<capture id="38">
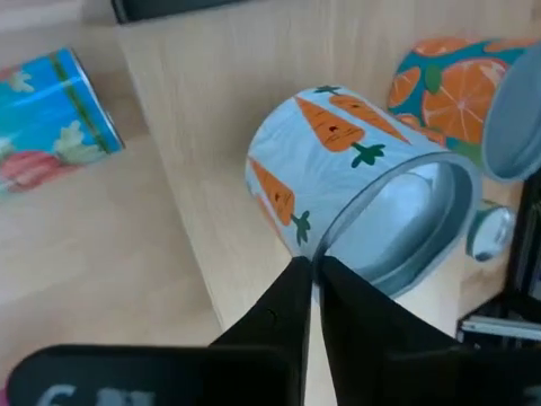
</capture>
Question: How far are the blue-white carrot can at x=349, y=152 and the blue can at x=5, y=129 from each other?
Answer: 18.0 cm.

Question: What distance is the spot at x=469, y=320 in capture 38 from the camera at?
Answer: 65.6 cm.

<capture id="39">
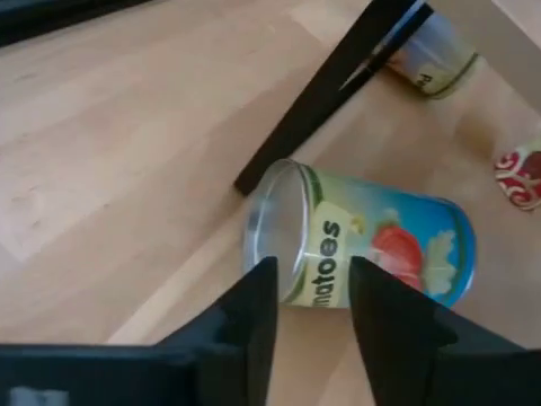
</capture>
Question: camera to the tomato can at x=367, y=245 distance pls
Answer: 14.2 cm.

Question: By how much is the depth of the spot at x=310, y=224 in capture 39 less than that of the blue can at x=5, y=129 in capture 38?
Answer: 5.2 cm.

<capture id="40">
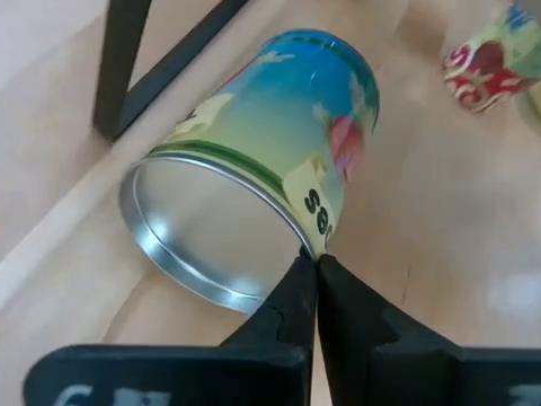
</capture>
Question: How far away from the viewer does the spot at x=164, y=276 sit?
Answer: 15.4 cm.

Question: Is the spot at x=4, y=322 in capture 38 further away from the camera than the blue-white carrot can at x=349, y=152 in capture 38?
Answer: Yes.

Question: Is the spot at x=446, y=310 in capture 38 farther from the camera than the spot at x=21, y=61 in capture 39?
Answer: Yes.

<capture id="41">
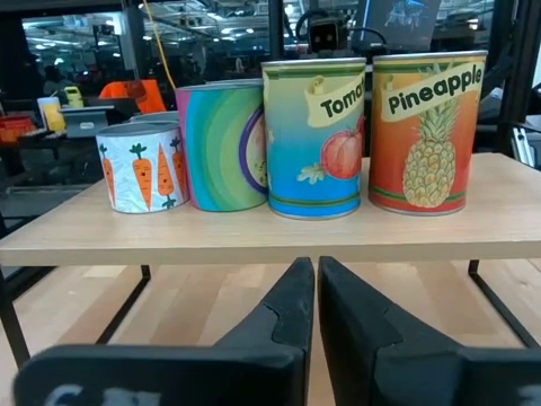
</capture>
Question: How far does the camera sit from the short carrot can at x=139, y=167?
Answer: 26.0 cm.

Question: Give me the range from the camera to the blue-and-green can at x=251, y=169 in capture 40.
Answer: 10.3 cm.

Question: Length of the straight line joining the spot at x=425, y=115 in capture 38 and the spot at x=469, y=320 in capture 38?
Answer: 62.2 cm.

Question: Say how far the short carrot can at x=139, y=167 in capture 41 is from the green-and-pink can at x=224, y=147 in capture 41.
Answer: 6.4 cm.

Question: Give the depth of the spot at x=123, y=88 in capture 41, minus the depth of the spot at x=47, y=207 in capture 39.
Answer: 283.8 cm.

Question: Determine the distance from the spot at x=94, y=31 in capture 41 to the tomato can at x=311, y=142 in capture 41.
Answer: 402.2 cm.

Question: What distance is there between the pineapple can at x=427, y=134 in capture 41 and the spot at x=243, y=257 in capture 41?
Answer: 13.2 cm.

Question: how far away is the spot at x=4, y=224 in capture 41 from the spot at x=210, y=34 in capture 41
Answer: 248.5 cm.

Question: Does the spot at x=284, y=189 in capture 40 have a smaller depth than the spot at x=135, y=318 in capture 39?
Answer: Yes.

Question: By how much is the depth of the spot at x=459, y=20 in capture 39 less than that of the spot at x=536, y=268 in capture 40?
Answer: 18.6 cm.

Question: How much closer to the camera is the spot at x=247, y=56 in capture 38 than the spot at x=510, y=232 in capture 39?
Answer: 17.4 cm.

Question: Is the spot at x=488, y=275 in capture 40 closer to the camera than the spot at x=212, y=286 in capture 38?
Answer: No.

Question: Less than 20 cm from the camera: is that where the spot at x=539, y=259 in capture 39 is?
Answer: No.

